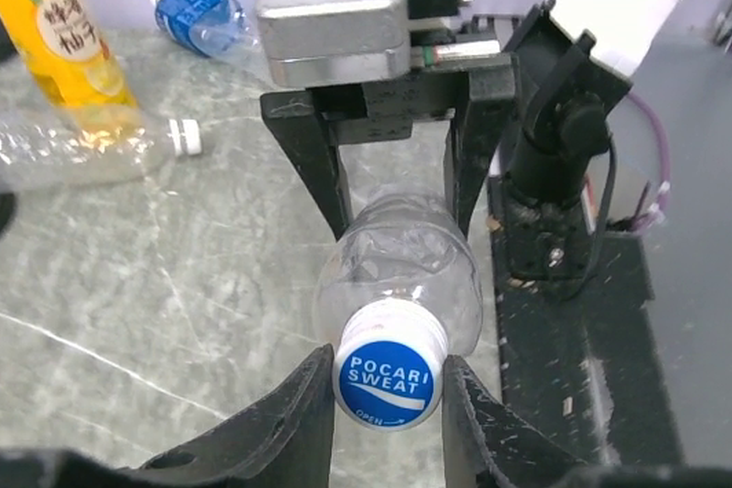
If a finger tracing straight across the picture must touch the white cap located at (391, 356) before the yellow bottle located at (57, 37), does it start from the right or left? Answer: right
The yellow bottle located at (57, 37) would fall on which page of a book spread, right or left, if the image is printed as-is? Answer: left
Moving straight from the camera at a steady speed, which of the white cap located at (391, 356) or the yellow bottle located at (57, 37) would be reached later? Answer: the yellow bottle
